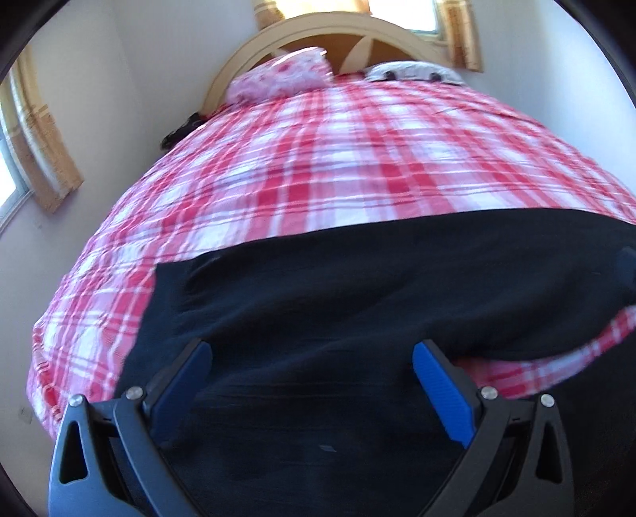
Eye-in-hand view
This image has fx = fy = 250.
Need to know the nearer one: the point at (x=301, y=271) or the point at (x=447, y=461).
The point at (x=447, y=461) sits closer.

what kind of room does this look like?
it looks like a bedroom with pale walls.

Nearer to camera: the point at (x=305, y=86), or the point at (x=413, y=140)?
Closer: the point at (x=413, y=140)

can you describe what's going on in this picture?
a gripper with blue pads is facing a bed that has a checked cover, two pillows and a curved wooden headboard. a large piece of dark fabric is spread over the near end of the bed. there are windows with tan curtains behind the bed and off to the left.

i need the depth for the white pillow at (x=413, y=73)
The white pillow at (x=413, y=73) sits about 91 cm away.

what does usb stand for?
universal serial bus

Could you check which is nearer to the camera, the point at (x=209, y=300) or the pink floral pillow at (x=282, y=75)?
That's the point at (x=209, y=300).

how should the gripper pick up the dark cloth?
pinch an edge or fold, then lift slowly

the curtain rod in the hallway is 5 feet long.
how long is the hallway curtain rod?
5 feet

